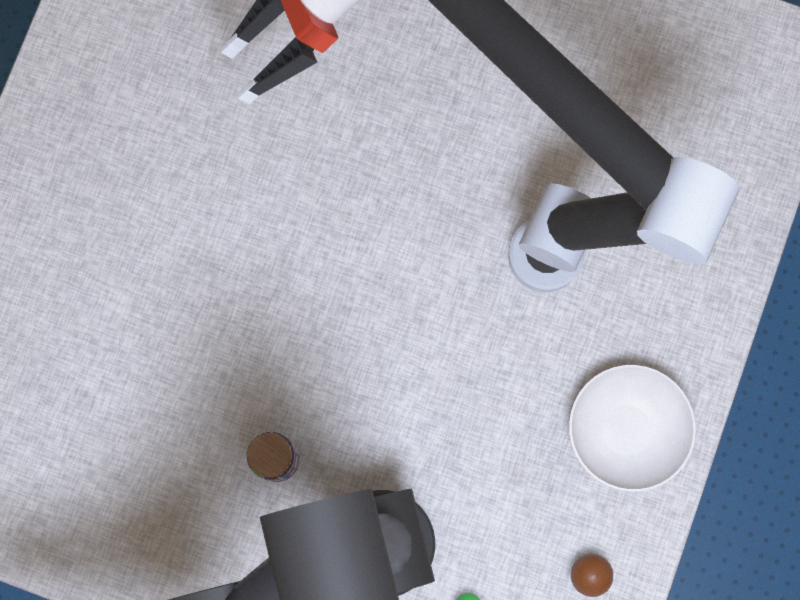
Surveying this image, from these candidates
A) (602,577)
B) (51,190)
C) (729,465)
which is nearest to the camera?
(602,577)

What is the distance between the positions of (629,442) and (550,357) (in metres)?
0.16

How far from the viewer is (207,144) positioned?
6.802 feet

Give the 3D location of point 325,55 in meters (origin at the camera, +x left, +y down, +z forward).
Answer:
(0.105, -0.345, 2.094)

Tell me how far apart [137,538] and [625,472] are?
66.1cm

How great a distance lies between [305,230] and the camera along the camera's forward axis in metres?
2.06

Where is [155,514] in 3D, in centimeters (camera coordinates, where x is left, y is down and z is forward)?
(32.9, 28.9, 199.7)

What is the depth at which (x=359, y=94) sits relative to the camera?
2085mm

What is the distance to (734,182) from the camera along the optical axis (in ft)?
4.97

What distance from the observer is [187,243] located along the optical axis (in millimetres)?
2052

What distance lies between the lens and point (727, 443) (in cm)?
274.9

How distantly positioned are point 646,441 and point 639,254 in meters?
0.26

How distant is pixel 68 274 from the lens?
2.04m

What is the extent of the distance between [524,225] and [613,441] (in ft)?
1.04

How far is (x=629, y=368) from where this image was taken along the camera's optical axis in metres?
1.98

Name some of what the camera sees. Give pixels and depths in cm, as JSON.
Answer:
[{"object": "ball", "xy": [592, 575], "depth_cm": 193.2}, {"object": "jar", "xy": [273, 457], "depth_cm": 187.3}]

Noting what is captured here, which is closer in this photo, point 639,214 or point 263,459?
point 639,214

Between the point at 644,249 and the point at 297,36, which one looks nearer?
the point at 297,36
